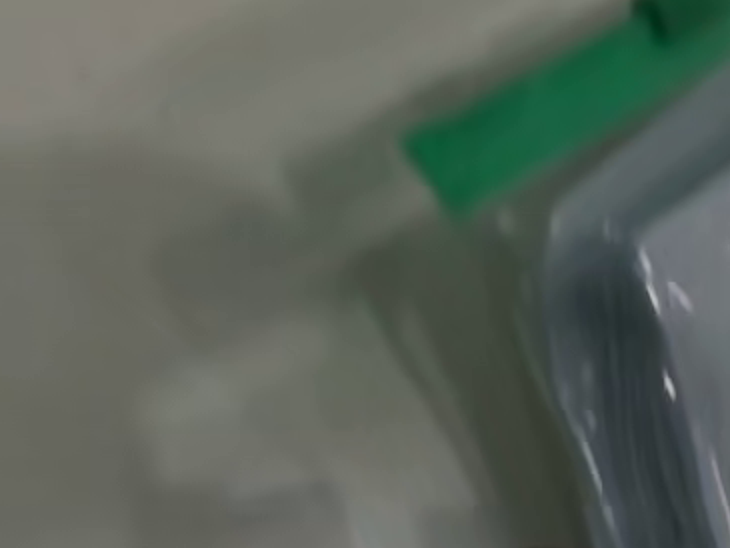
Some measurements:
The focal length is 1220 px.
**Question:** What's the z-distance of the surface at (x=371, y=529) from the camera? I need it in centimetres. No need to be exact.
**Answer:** It's about 14 centimetres away.

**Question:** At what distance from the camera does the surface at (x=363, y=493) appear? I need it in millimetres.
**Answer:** Estimated at 139 millimetres.

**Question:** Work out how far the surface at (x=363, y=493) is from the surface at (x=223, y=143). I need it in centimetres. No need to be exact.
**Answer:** Just about 4 centimetres.

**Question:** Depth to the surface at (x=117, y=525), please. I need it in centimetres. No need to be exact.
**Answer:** Roughly 13 centimetres from the viewpoint.

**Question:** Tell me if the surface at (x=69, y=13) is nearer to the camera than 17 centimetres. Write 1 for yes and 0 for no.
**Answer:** 1

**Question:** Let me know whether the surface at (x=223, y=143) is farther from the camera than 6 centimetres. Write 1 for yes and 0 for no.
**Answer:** 1

